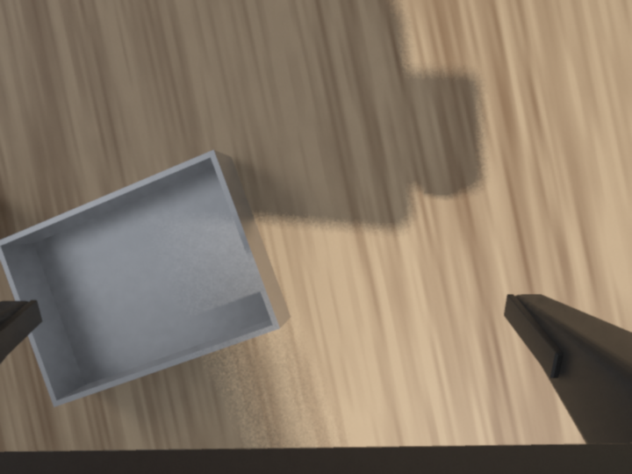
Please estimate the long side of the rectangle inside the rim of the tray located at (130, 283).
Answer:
3.3 inches
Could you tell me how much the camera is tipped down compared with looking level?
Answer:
81°
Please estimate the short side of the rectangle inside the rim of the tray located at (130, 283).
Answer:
2.3 inches
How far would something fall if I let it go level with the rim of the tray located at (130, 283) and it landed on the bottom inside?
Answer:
0.6 inches
